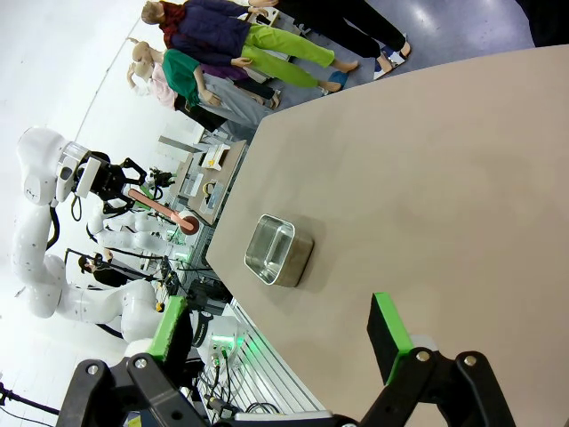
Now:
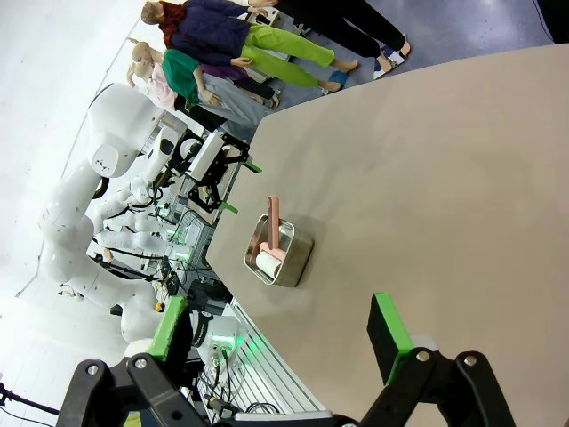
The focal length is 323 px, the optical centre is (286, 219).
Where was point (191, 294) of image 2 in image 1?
[191, 294]
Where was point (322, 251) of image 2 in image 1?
[322, 251]
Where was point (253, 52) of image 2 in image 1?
[254, 53]
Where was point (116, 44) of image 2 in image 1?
[116, 44]
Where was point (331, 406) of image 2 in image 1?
[331, 407]
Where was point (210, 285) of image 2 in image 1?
[209, 285]
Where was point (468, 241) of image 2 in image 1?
[468, 242]
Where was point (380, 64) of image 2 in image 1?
[380, 64]
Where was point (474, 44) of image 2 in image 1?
[474, 45]
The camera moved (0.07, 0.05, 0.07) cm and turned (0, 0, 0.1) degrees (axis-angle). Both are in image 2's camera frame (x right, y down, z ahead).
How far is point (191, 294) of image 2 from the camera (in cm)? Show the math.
Match in image 1: (191, 294)
Lens distortion: small
With the camera's turn undone = (191, 294) rotated by (0, 0, -0.1) degrees = (191, 294)
Parallax in x = 191 − 191 = 0 px, too small to triangulate
Depth ≈ 212.6 cm
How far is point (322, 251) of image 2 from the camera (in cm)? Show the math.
Match in image 1: (322, 251)
Lens distortion: small
With the camera's turn undone = (322, 251) rotated by (0, 0, -0.1) degrees = (322, 251)
Parallax in x = 322 − 322 = 0 px, too small to triangulate
Depth ≈ 59.2 cm
